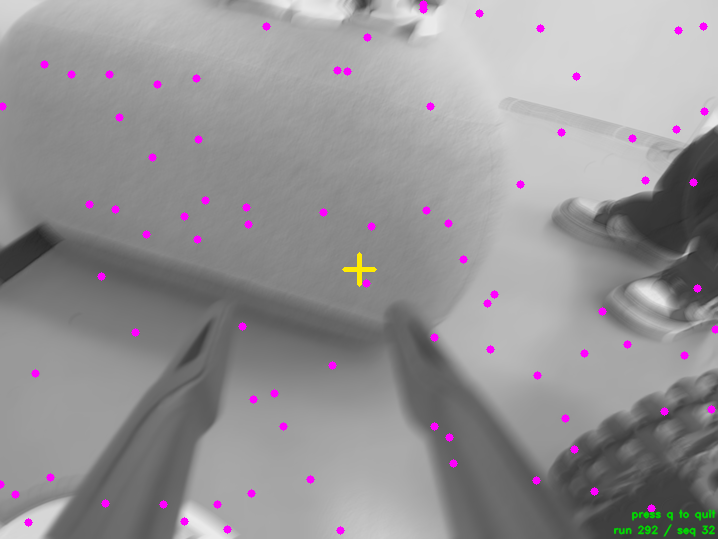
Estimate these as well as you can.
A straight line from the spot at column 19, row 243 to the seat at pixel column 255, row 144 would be 40.6 centimetres long.
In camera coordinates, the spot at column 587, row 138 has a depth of 162.6 centimetres.
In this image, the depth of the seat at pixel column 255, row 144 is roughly 32.0 centimetres.
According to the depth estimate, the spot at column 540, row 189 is 110.1 centimetres from the camera.
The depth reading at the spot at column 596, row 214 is 91.5 centimetres.
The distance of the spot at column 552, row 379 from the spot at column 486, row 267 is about 23.8 centimetres.
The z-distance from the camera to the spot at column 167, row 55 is 31.0 centimetres.
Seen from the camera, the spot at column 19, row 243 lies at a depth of 47.3 centimetres.
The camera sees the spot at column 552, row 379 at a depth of 56.9 centimetres.
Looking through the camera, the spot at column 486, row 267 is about 74.7 centimetres away.
